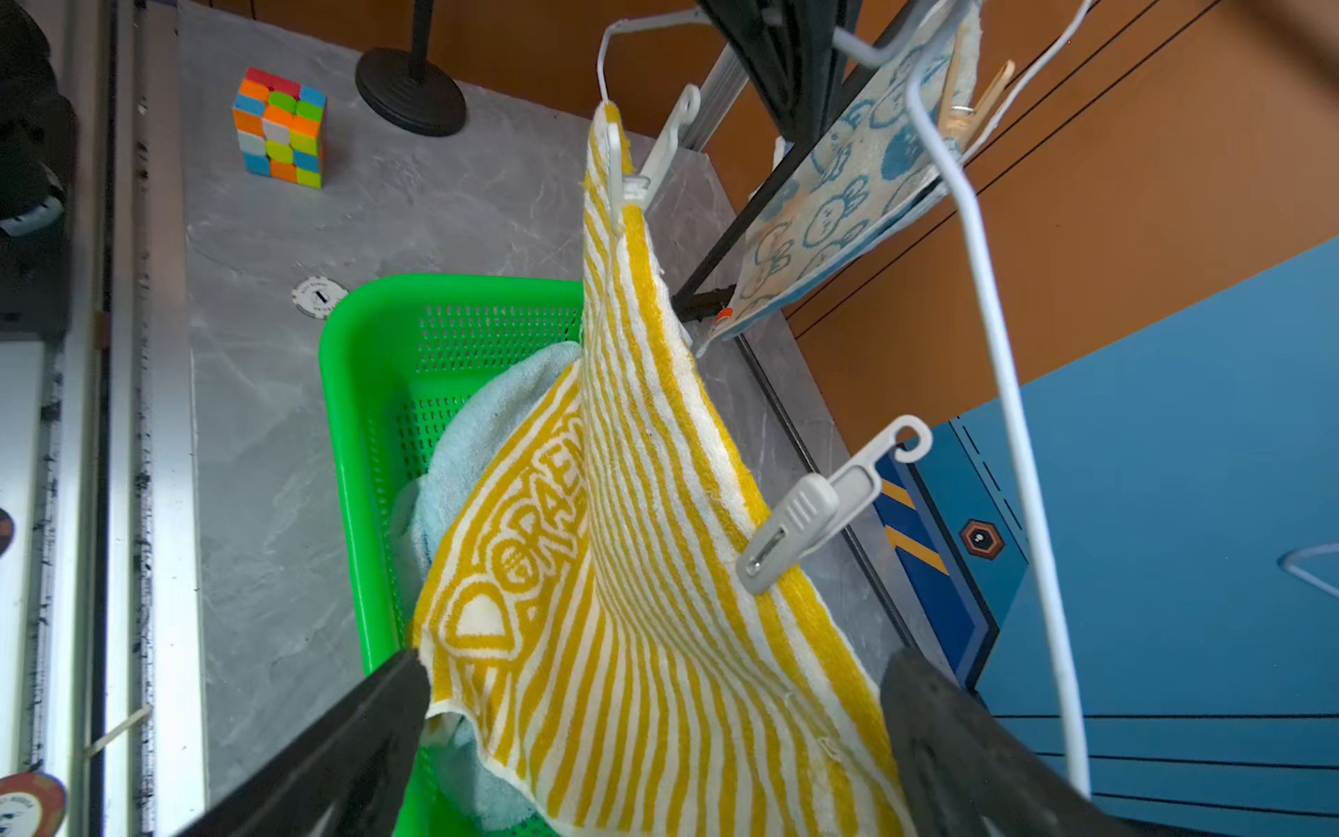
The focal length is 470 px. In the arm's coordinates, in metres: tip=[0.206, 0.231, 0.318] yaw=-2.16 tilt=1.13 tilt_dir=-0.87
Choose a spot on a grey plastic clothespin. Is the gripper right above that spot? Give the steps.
Grey plastic clothespin: at (805, 523)
Spot straight below the gripper: (455, 716)
Gap right in the picture ≈ 0.060 m
Gap up in the picture ≈ 0.046 m
Picture right, in the arm's axes = (cos(yaw), sin(yaw)) = (cos(-2.16), sin(-2.16)) = (-0.556, -0.831)
Picture up, in the arm's axes = (-sin(yaw), cos(yaw)) = (0.831, -0.556)
Move = gap right · picture right + gap up · picture up = 0.060 · (-0.556, -0.831) + 0.046 · (0.831, -0.556) = (0.005, -0.075) m
Target = tip + move = (0.206, 0.231) + (0.005, -0.075) = (0.211, 0.156) m
Distance to move = √(0.005² + (-0.075)²) = 0.075 m
Lined up (within 0.02 m)? 0.075 ≥ 0.02, so no
